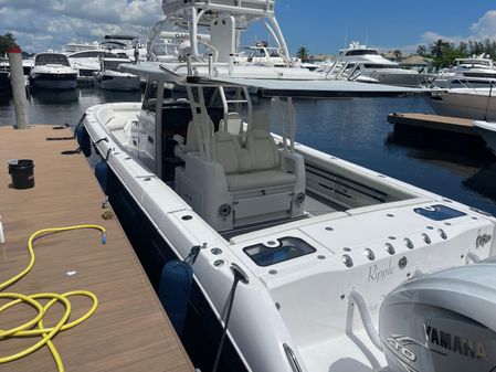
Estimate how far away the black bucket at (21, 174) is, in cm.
457.4
